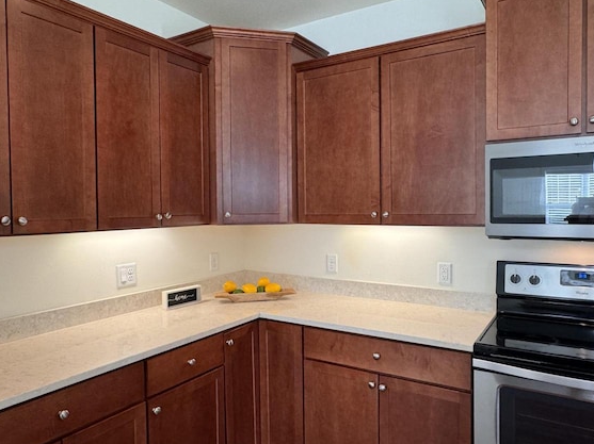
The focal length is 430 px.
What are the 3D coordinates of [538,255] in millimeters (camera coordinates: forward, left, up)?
(2025, -1157, -159)

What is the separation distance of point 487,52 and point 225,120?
1321mm

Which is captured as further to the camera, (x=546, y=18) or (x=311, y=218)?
(x=311, y=218)

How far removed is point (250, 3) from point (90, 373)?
208cm

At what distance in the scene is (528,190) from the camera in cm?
173

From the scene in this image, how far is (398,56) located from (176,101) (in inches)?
44.4

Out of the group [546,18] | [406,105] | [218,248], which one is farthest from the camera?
[218,248]

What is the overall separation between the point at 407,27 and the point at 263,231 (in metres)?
1.58

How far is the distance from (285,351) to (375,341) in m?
0.51

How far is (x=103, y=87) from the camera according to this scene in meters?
1.85

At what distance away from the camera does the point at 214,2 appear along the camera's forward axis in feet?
8.12

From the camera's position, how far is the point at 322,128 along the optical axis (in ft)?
7.64

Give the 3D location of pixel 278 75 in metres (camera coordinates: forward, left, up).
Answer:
(2.37, 0.10, 0.82)

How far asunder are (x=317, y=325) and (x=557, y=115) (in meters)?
1.38

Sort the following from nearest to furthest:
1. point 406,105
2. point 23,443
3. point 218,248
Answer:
point 23,443 → point 406,105 → point 218,248

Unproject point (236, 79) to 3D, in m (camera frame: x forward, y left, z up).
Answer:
(2.33, 0.33, 0.77)

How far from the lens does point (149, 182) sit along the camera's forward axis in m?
2.04

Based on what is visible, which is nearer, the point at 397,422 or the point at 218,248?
the point at 397,422

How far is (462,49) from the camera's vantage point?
193 cm

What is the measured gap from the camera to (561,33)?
5.39ft

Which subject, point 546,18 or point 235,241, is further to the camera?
point 235,241

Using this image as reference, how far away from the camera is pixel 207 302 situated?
8.32ft

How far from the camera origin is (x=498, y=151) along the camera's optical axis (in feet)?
5.82
